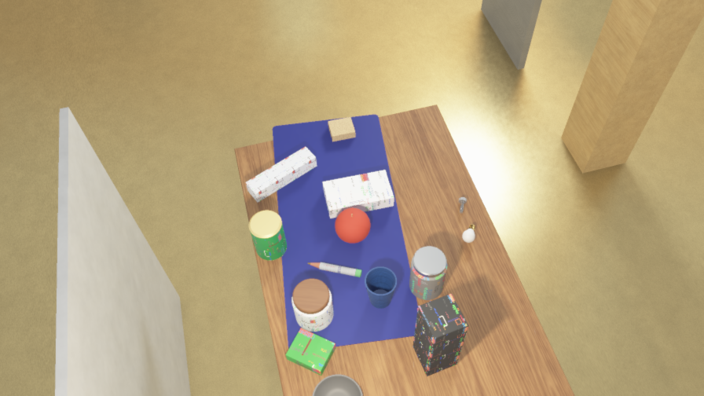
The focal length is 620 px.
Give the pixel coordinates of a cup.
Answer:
(380, 284)

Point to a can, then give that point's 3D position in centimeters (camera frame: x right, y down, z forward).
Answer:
(268, 235), at (-18.5, 8.2, 136.5)

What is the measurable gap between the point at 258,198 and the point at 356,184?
24.6cm

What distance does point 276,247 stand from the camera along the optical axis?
1.409 m

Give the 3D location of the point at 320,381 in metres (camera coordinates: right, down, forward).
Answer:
(-0.063, 0.373, 1.256)

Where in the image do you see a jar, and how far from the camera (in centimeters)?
(313, 305), 127.5 centimeters

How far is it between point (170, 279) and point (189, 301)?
0.401 feet

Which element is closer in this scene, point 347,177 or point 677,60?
point 347,177

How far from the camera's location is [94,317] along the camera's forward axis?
4.139ft

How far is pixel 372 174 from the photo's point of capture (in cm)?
154.4

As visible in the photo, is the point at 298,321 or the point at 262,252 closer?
the point at 298,321

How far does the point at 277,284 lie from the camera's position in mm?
1419

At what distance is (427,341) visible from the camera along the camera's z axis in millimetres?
1181

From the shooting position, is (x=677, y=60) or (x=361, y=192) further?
(x=677, y=60)

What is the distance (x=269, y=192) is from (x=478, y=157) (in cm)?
124.5

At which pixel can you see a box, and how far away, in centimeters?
(439, 334), 112.4 centimeters

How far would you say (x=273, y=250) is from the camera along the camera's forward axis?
1.414m

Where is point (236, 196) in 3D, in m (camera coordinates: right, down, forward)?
(-0.464, -0.008, 2.473)

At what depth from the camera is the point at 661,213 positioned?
7.755 ft

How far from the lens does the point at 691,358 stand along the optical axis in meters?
2.036

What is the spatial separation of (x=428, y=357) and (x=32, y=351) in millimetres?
1558
